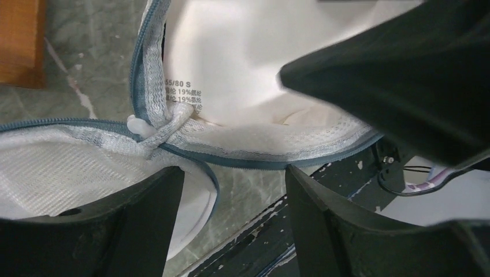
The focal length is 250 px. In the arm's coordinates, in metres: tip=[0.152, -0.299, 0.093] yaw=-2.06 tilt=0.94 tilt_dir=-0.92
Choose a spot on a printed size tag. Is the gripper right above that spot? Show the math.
Printed size tag: at (185, 95)
Going straight down, the gripper lands at: (234, 169)
Error right in the image: about -0.032 m
Error up in the image: about 0.041 m
Image right, in the arm's axes = (cos(yaw), sin(yaw)) = (cos(-2.06), sin(-2.06)) = (-0.470, -0.883)
Image up, in the arm's axes = (-sin(yaw), cos(yaw)) = (0.883, -0.470)
Move = error right * image right + error up * image up = -0.032 * (-0.470, -0.883) + 0.041 * (0.883, -0.470) = (0.051, 0.009) m
Target = tip + move = (0.152, -0.299) + (0.051, 0.009) = (0.203, -0.290) m
Distance to move = sqrt(0.051^2 + 0.009^2) = 0.052 m
Lined up (within 0.02 m)? 0.052 >= 0.02, so no
